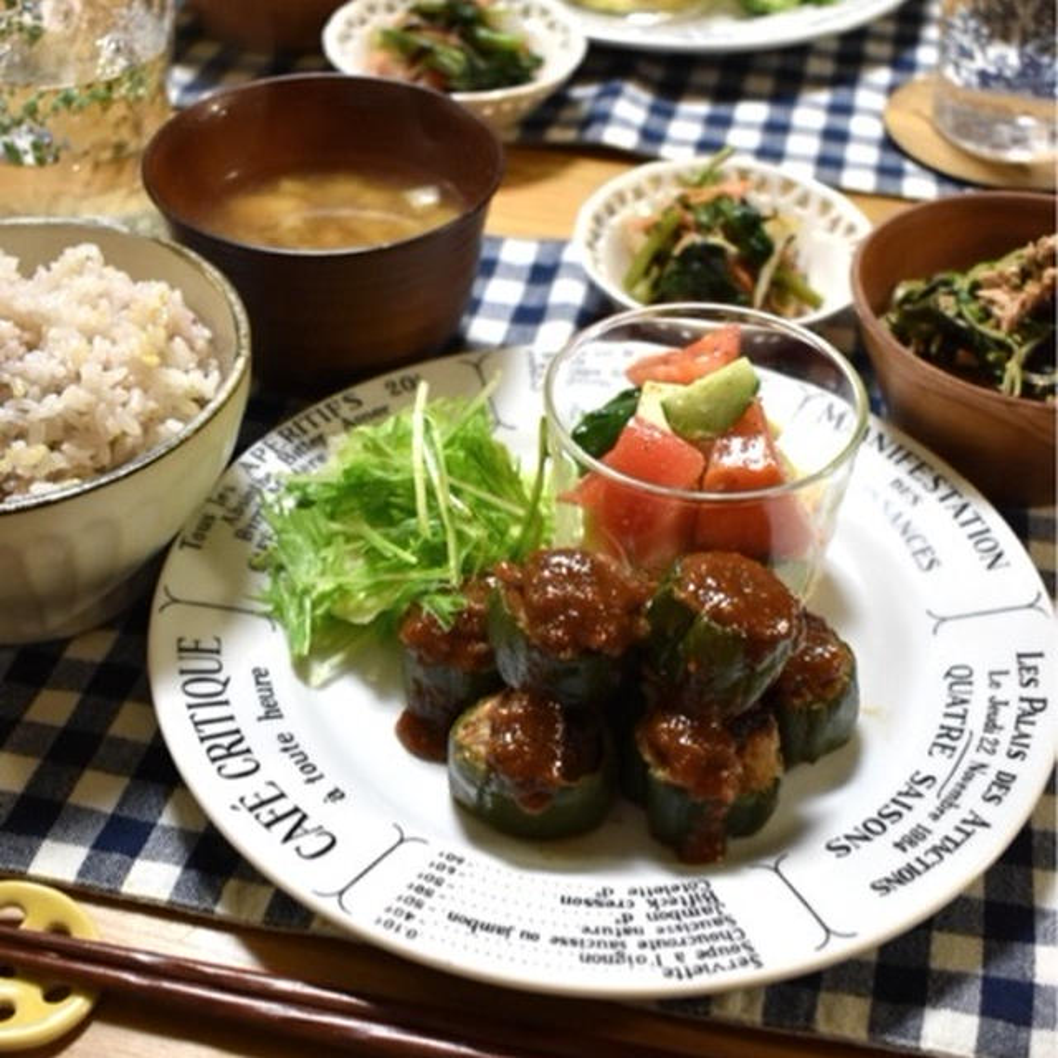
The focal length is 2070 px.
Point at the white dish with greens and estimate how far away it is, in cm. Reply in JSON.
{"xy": [612, 873], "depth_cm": 49.6}
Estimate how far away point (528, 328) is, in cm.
67.4
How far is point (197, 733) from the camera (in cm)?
51.3
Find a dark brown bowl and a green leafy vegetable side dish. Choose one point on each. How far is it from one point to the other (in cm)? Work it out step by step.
Dark brown bowl: pixel (331, 285), depth ≈ 60.5 cm
Green leafy vegetable side dish: pixel (397, 524), depth ≈ 57.0 cm
Gap across the image ≈ 7.3 cm
Depth gap = 60.5 - 57.0 = 3.5 cm
Distance = √(gap across the image² + depth gap²) = √(7.3² + 3.5²) = 8.1 cm
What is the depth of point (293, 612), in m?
0.545
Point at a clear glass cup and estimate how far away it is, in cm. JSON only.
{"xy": [693, 513], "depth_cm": 52.7}
